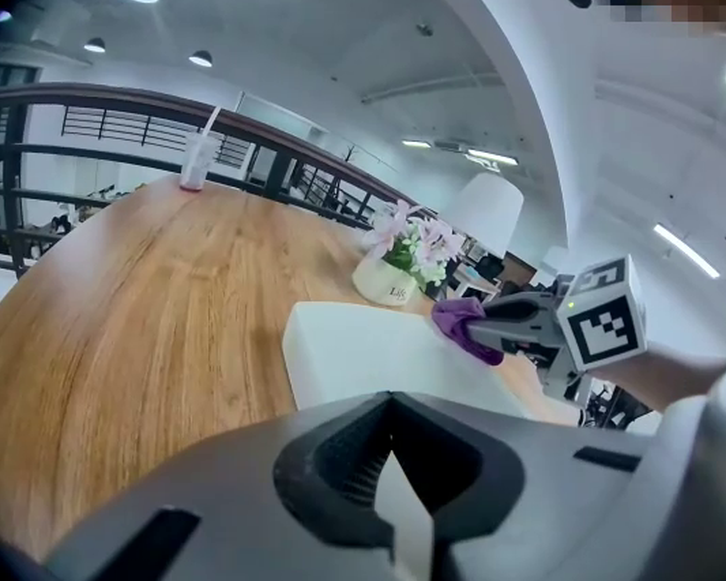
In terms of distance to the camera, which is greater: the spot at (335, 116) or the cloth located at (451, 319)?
The spot at (335, 116).
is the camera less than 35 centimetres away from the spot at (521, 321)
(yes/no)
Yes.
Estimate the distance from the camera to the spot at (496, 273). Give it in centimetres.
Roughly 238.1 centimetres.
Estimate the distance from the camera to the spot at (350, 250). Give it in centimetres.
Roughly 59.6 centimetres.
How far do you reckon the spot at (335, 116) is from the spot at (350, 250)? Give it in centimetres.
Roughly 538.4 centimetres.
